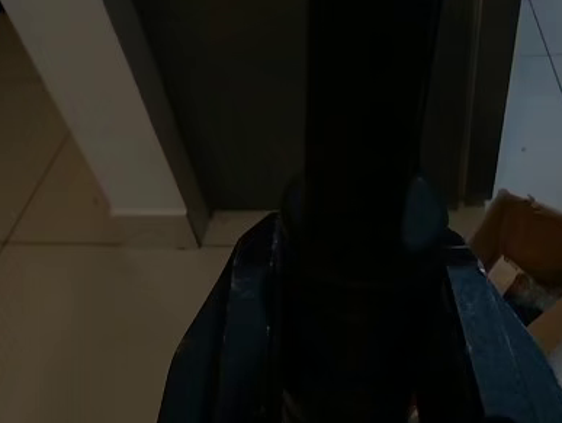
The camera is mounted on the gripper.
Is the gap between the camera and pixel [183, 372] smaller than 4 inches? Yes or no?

Yes.

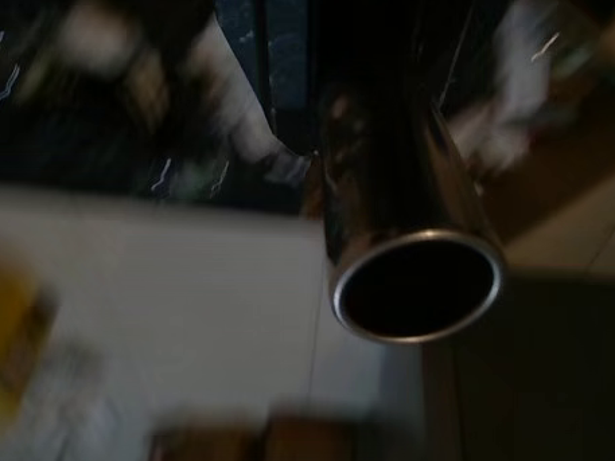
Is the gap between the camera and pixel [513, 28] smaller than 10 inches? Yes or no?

No.

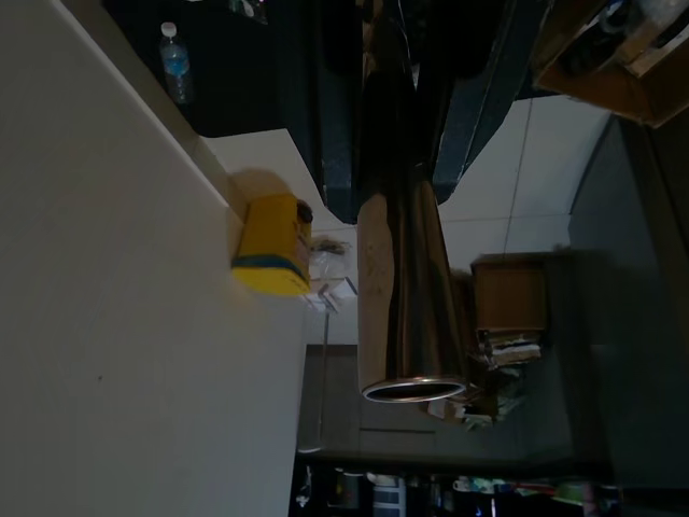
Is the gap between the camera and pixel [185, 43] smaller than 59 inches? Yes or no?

Yes.

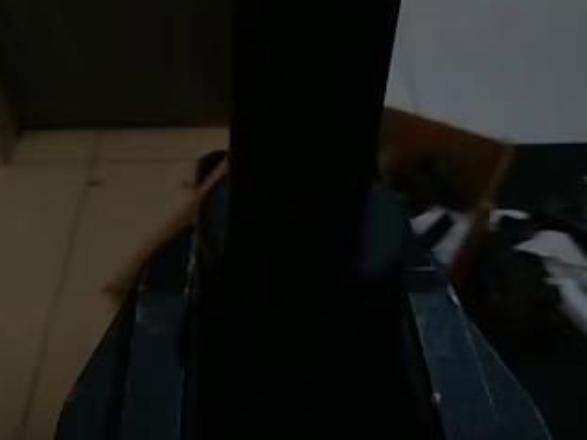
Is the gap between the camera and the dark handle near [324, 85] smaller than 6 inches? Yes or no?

Yes.

